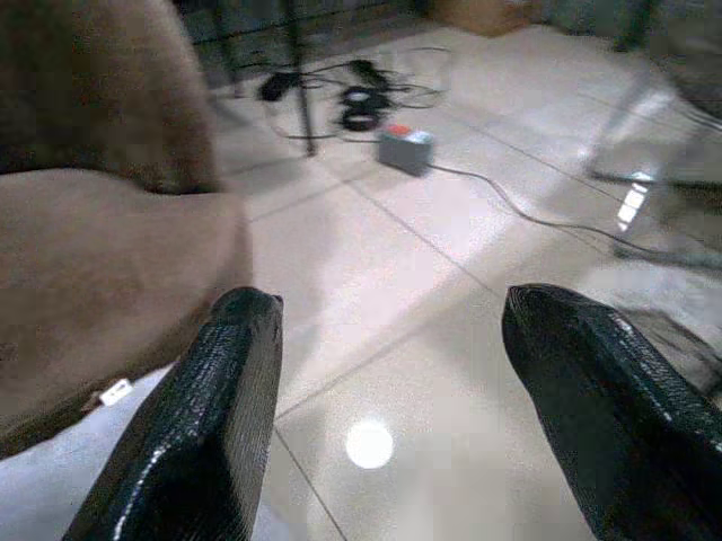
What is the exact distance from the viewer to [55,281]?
1.750ft

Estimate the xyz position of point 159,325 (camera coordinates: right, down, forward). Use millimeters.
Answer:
(-240, 68, 550)

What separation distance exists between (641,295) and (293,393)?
2.314 feet

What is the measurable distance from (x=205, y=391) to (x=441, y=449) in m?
0.798

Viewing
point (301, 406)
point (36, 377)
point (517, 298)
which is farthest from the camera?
point (301, 406)

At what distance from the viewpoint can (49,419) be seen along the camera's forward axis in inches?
18.76

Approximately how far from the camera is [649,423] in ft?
0.199

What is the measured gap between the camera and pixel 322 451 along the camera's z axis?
78.7 centimetres

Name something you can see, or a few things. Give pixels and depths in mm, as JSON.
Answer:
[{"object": "pillow", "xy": [56, 496], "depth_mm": 426}, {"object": "sofa seat", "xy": [102, 281], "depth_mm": 544}]

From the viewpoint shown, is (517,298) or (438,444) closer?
(517,298)

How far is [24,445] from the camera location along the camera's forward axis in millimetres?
470

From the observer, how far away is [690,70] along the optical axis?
88.8cm

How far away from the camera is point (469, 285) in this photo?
3.447 feet

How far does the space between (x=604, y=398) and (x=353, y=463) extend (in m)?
0.772

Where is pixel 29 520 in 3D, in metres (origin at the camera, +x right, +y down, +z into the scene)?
(-0.300, 0.229, 0.421)

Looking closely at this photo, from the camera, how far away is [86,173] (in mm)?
765

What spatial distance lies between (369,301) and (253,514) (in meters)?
0.951

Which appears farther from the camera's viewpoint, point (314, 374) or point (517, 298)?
point (314, 374)
